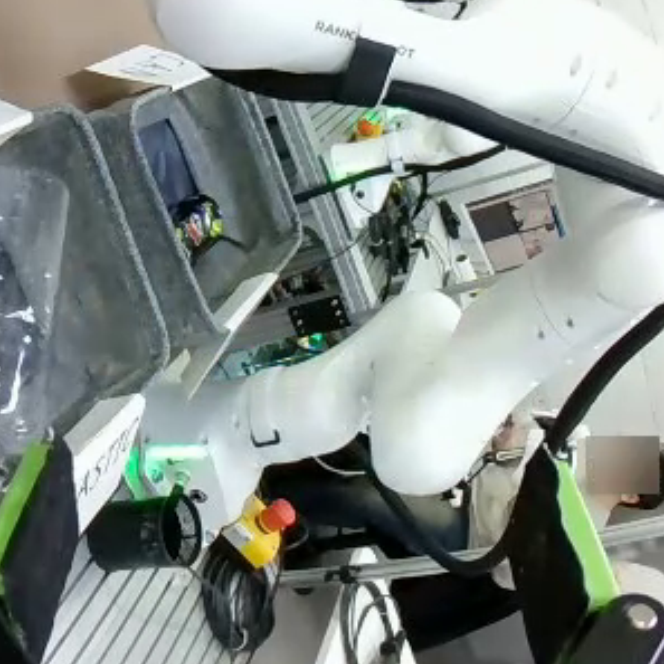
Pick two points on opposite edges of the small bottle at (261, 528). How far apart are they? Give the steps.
Physical size: about 9.3 cm
Edge pixels: (242, 552), (285, 500)
Size in pixels = sqrt((285 - 242)^2 + (552 - 500)^2) = 67 px
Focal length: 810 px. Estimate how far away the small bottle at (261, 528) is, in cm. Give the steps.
Distance from the camera = focal length * physical size / size in pixels = 810 * 9.3 / 67 = 112.4 cm
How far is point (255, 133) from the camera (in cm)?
90.9
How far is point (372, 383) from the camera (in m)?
0.843
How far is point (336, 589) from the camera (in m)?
1.192
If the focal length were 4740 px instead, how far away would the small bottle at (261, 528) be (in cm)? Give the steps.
Distance from the camera = focal length * physical size / size in pixels = 4740 * 9.3 / 67 = 657.9 cm
